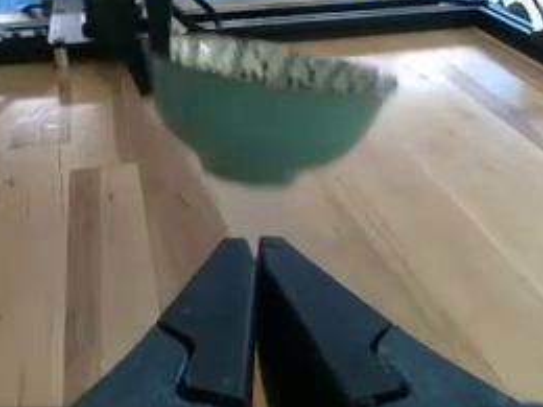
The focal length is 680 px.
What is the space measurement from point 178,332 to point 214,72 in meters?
0.220

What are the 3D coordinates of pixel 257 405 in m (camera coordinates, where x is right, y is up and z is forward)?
(-0.006, -0.076, 0.263)

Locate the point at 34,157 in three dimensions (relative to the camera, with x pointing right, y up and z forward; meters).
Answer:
(-0.161, 0.031, 0.447)

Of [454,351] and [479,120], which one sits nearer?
[454,351]

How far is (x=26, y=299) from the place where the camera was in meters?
0.323

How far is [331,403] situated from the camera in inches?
2.63

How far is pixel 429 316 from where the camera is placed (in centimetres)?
32.6

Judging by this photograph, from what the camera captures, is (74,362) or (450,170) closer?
(74,362)

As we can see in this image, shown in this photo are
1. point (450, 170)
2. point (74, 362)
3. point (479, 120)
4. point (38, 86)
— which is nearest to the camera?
point (74, 362)

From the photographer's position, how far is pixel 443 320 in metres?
0.325

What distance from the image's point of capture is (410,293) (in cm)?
34.0

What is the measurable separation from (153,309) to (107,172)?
141 mm

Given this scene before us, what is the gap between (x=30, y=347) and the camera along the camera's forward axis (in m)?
0.295

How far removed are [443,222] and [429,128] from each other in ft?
0.405

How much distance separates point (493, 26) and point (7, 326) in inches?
21.92

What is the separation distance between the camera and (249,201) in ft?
1.338

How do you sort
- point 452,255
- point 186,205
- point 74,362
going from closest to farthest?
point 74,362, point 452,255, point 186,205

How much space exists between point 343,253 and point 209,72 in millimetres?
132

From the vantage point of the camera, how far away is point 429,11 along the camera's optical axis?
0.697 m

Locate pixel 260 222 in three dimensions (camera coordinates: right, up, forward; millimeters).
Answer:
(-8, -10, 388)

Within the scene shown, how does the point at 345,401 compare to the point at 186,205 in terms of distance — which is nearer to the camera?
the point at 345,401

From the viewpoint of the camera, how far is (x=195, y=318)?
7.6cm

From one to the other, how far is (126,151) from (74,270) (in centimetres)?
13.6
